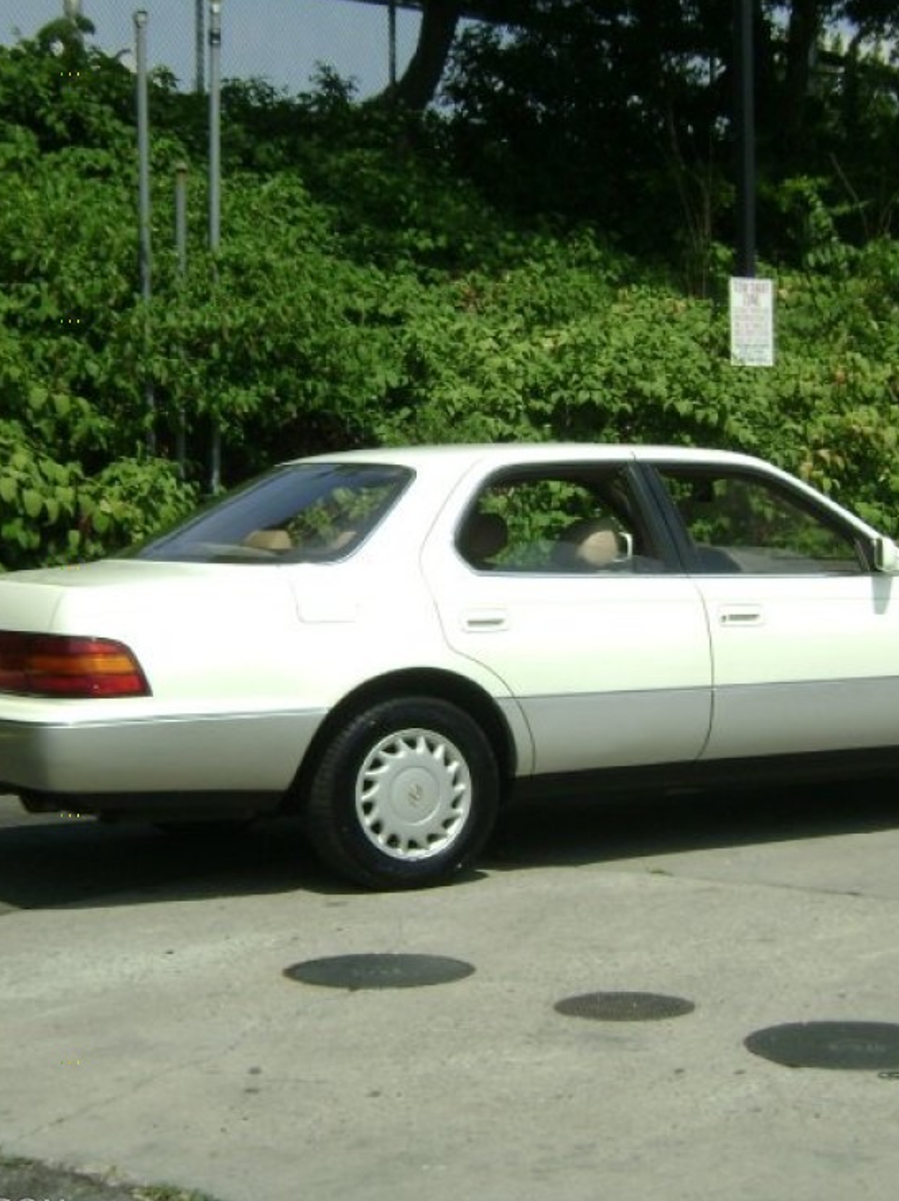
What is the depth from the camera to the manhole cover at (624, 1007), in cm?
623.8
